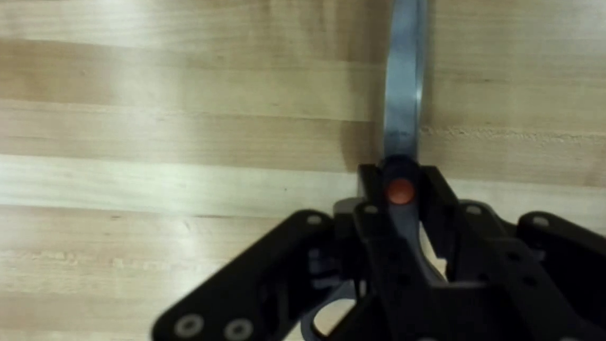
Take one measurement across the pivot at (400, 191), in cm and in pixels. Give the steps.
Physical size ≈ 1.1 cm
Edge pixels: (400, 178), (400, 204)
Size in the image = 204 − 178 = 26 px
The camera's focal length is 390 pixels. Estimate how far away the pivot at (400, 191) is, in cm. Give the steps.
Distance from the camera = focal length × physical size ÷ size in the image = 390 × 1.1 ÷ 26 = 16.5 cm
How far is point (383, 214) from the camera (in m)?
0.125
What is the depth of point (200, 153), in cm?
18.1
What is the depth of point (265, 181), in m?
0.187
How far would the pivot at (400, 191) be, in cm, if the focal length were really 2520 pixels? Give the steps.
Distance from the camera = focal length × physical size ÷ size in the image = 2520 × 1.1 ÷ 26 = 106.6 cm
